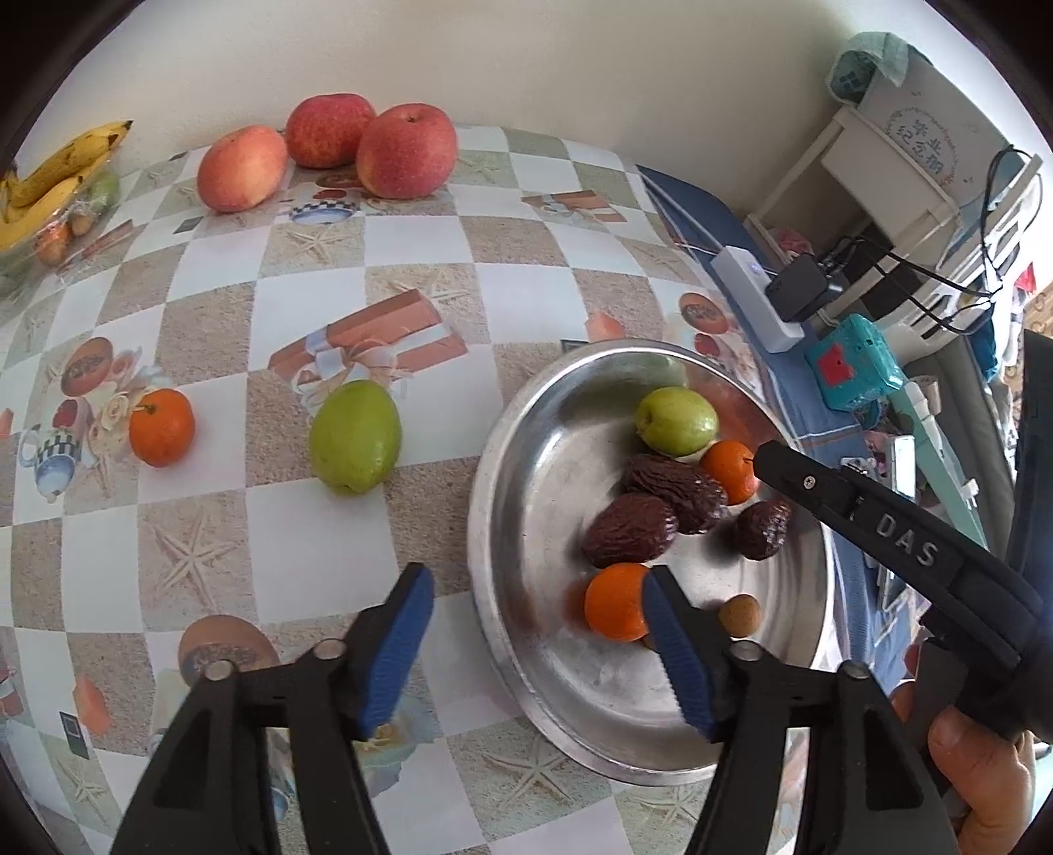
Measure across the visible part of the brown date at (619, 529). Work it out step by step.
Actual span ≈ 4.2 cm
Edges: (584, 535), (676, 521)
Span in the image = √((676 - 584)² + (535 - 521)²) = 93 px
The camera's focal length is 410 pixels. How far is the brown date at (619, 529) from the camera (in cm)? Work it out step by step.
Distance = focal length × actual span / span in the image = 410 × 4.2 / 93 = 18.5 cm
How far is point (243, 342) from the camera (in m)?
0.162
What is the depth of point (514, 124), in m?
0.318
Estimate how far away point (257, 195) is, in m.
0.183
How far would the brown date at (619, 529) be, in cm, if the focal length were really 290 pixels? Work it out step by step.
Distance = focal length × actual span / span in the image = 290 × 4.2 / 93 = 13.1 cm
